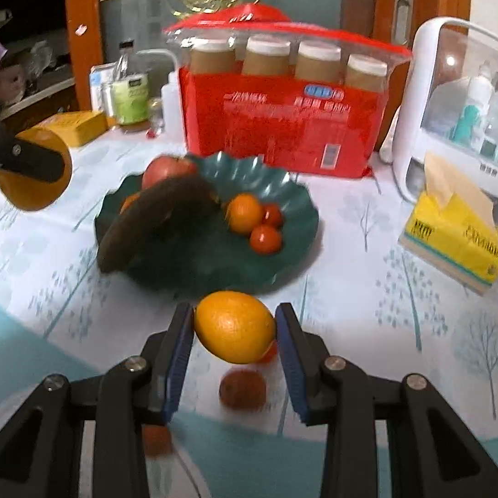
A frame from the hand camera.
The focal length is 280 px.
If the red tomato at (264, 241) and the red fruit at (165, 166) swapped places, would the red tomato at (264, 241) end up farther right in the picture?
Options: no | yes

no

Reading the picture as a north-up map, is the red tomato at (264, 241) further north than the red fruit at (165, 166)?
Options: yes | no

no

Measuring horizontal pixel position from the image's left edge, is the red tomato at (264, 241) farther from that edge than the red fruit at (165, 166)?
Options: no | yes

yes

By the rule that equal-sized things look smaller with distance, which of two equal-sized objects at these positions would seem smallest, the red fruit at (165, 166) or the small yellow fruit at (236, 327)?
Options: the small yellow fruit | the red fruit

the red fruit

